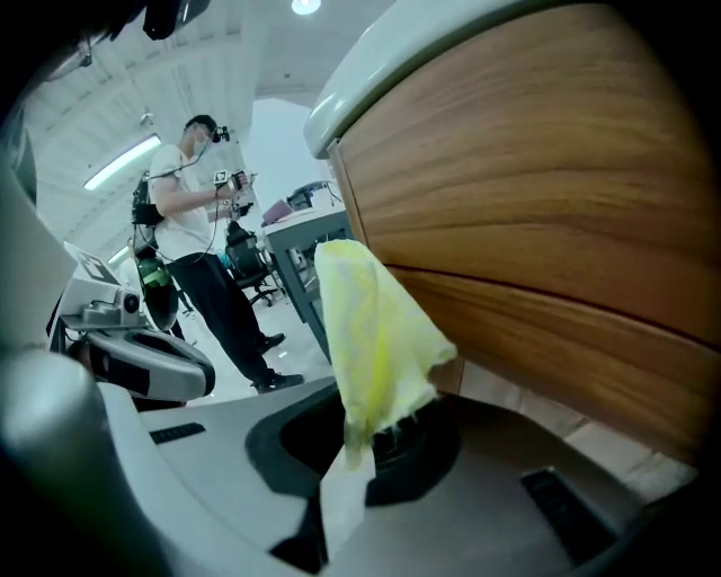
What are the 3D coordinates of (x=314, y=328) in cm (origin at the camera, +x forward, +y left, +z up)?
(83.6, 22.2, -18.8)

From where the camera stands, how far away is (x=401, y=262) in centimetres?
8.2

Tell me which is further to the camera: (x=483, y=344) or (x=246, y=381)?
(x=246, y=381)

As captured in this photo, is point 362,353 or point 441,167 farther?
point 362,353

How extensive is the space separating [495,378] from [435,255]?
8.3cm

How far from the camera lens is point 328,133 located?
66 mm

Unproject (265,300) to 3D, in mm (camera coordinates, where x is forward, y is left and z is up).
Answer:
(2366, 1401, -135)

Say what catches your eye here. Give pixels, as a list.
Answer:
- yellow cloth (377, 328)
- wooden cabinet door (541, 193)

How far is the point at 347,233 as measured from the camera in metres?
0.804

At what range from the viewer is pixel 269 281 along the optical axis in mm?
2701

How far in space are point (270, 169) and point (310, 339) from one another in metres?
2.787

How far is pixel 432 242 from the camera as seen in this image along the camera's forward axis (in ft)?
0.204

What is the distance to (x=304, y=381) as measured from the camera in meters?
0.866

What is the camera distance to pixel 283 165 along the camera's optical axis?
2.335 metres

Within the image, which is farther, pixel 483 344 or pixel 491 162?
pixel 483 344

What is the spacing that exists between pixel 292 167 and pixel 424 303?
3387 mm

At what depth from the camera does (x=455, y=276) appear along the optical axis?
61mm
